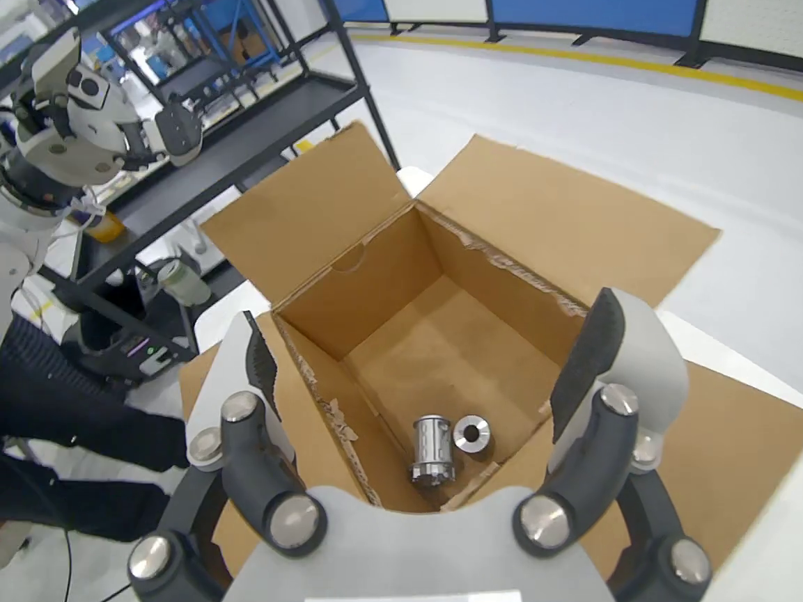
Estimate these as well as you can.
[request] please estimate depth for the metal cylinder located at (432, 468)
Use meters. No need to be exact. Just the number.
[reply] 0.33
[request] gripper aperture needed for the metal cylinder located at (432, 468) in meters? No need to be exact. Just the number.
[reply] 0.04
